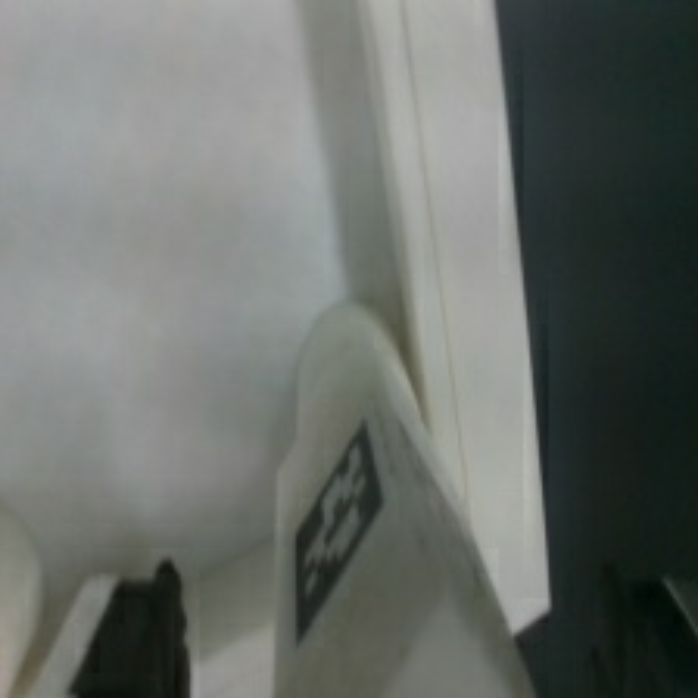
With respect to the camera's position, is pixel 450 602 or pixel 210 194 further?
pixel 210 194

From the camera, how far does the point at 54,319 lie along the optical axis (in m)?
0.137

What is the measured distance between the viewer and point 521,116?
144 millimetres

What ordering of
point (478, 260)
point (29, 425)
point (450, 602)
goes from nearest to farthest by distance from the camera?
point (450, 602) → point (478, 260) → point (29, 425)

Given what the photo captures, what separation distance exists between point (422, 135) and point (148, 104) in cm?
7.3

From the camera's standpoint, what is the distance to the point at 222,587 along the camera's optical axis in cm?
14.7

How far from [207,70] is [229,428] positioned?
0.058m

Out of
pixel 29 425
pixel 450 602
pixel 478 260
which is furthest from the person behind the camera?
pixel 29 425

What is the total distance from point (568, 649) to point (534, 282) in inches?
3.20

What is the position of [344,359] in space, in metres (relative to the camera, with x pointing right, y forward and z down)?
(-0.002, 0.121, 0.002)

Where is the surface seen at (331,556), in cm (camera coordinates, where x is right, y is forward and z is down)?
(-0.4, 8.5, 2.1)

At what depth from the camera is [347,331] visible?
0.433 ft

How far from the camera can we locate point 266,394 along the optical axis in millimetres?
147

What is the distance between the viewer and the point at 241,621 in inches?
5.33

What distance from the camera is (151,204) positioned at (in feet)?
0.443

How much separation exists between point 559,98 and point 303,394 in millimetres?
89

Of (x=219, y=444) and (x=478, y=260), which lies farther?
(x=219, y=444)

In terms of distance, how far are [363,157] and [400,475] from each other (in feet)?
0.236

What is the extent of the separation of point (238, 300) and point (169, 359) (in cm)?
2.2

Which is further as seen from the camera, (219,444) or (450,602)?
(219,444)

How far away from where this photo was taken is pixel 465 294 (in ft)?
0.402

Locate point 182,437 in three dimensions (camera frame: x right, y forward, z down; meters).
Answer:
(-0.051, 0.147, 0.016)

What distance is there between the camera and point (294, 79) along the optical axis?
133 millimetres
